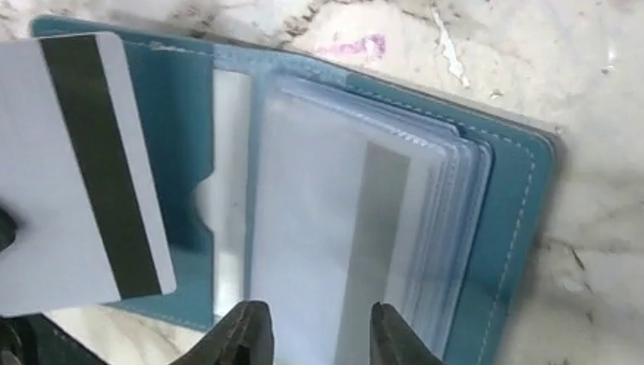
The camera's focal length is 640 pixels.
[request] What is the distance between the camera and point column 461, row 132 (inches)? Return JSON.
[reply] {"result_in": 5.9}
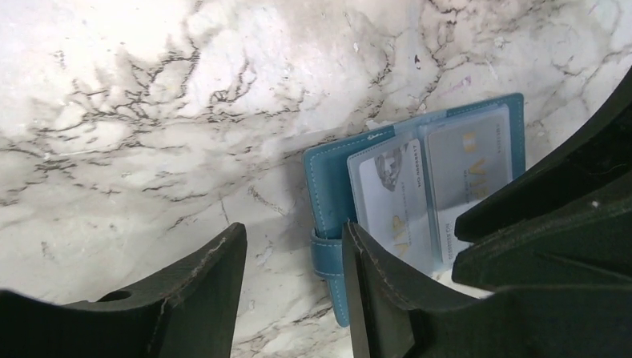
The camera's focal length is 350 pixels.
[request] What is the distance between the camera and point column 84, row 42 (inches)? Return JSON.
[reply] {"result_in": 5.8}
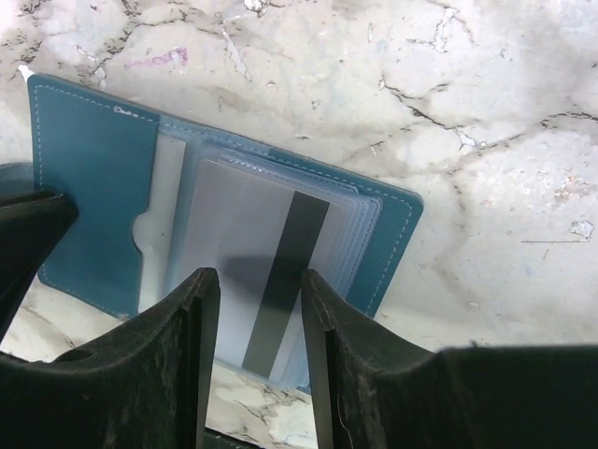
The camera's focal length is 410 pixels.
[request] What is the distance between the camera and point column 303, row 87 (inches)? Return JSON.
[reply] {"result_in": 5.4}
